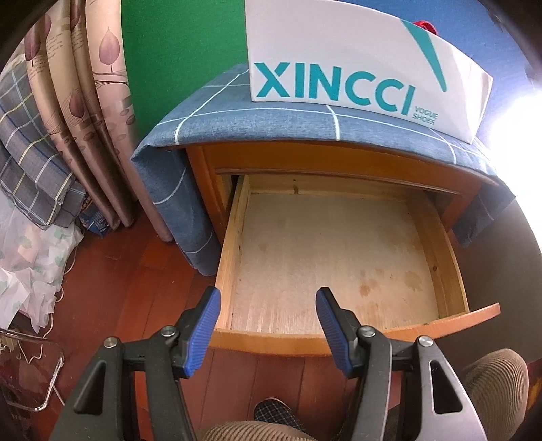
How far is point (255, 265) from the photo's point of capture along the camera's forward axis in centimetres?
31.5

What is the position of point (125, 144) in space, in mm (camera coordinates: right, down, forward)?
(-322, -200, 358)

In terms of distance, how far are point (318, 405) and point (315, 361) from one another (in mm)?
121

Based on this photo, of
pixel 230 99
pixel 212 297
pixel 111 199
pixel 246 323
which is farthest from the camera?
pixel 111 199

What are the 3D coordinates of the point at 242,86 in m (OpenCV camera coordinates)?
(-0.033, -0.191, 0.221)

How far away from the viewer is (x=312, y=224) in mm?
357

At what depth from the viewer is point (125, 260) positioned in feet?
2.00

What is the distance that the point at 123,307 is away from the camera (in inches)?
20.02

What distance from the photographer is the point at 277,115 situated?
14.0 centimetres

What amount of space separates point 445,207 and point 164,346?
0.41 metres

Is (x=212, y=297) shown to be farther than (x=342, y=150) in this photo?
No

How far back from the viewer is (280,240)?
0.34 metres

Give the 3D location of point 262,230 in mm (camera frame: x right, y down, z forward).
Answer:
(-10, -4, 351)

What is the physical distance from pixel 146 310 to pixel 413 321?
0.65 meters

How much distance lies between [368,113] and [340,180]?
8.52 inches

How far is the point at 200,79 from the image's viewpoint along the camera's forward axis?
1.503 ft

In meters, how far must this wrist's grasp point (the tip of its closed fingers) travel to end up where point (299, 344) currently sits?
0.06

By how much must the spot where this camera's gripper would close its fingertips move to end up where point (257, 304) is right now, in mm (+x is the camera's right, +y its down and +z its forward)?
(-14, 65, 149)

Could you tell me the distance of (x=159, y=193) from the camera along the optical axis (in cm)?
20.3

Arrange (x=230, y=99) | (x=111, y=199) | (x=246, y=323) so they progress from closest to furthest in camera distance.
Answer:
(x=230, y=99), (x=246, y=323), (x=111, y=199)

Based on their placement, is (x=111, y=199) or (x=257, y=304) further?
(x=111, y=199)

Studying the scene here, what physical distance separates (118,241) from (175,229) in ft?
2.01

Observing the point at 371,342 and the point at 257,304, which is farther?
the point at 257,304

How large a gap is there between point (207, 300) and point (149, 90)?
70.7cm

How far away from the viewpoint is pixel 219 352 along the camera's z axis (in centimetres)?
44.9

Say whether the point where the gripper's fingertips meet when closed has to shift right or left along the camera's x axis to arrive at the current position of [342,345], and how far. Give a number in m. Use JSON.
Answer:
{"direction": "right", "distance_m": 0.030}

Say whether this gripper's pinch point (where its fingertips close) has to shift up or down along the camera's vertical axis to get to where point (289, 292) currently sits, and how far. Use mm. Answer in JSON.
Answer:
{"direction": "down", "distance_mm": 50}
